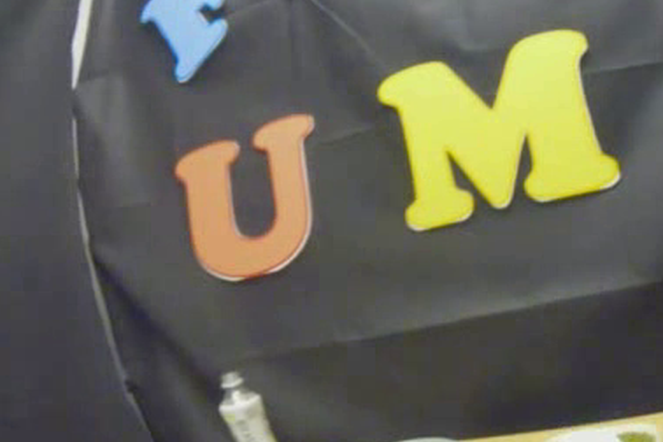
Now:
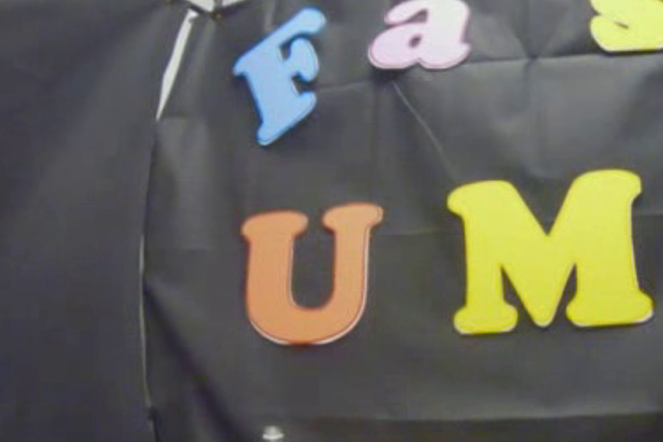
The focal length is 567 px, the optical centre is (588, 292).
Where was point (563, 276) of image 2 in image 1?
[516, 150]
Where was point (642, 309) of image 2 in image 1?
[608, 173]
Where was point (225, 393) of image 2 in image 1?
[191, 346]
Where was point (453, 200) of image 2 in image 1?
[384, 92]
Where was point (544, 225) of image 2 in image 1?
[486, 99]
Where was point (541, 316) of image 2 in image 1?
[498, 197]
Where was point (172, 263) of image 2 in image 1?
[114, 224]
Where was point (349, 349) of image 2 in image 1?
[304, 271]
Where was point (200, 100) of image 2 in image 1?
[114, 56]
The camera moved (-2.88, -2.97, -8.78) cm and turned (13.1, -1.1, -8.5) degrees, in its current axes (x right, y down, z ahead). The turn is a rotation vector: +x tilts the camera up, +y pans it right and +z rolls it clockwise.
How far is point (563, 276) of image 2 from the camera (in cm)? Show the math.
In image 1: (516, 150)
Lens distortion: too large to triangulate
Depth by eye ≈ 95.0 cm
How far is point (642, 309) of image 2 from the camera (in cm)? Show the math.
In image 1: (608, 173)
Lens distortion: too large to triangulate
Depth by eye ≈ 93.6 cm
